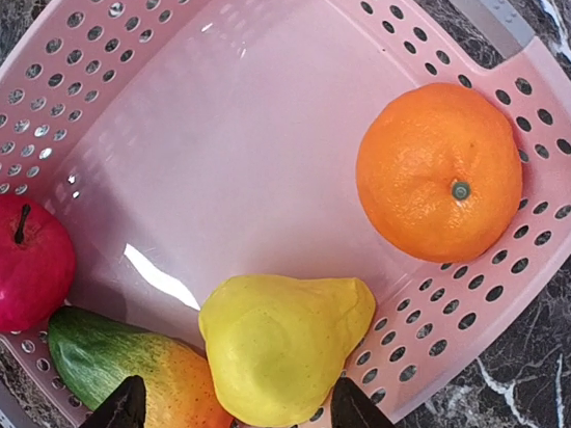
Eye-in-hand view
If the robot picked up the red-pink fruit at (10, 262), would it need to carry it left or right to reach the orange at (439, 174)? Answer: right
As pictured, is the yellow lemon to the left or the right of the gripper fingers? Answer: right
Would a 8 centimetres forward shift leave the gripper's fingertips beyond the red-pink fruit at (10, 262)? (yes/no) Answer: yes
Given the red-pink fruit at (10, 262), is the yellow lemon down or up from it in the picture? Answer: down
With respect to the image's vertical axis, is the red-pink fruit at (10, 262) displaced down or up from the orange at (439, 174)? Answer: down
